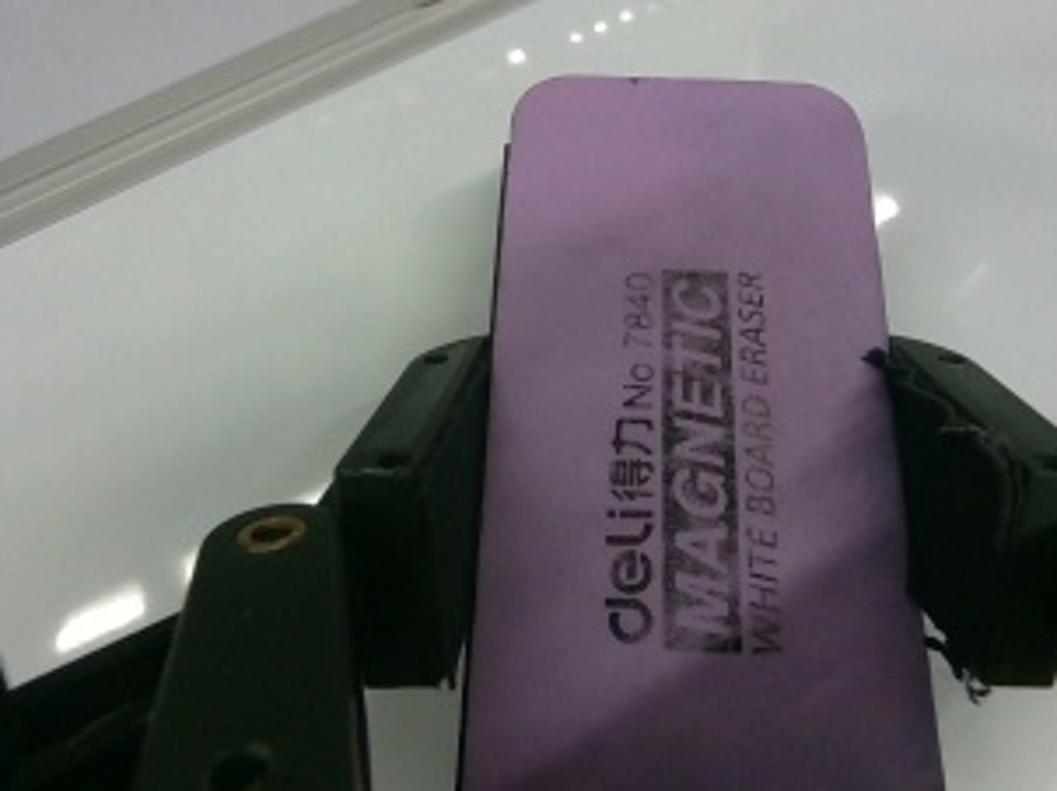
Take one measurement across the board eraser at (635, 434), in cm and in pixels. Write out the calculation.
Actual size ≈ 4.4 cm
Opposite edges: (488, 434), (890, 434)
Apparent size = 890 - 488 = 402 px
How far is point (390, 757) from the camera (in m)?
0.105
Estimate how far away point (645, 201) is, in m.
0.092
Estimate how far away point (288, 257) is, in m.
0.134
